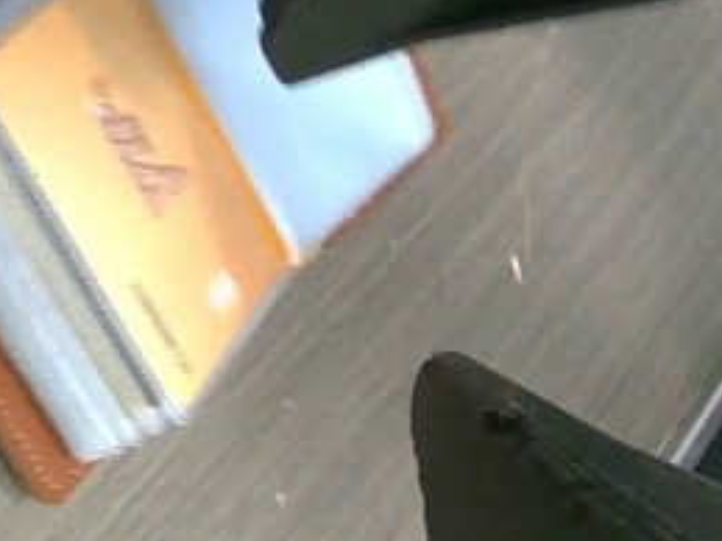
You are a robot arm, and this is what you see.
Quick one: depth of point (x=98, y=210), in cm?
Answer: 23.9 centimetres
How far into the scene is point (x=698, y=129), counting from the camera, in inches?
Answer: 17.8 inches
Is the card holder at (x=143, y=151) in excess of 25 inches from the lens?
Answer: No
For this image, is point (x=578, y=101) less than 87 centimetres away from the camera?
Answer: Yes
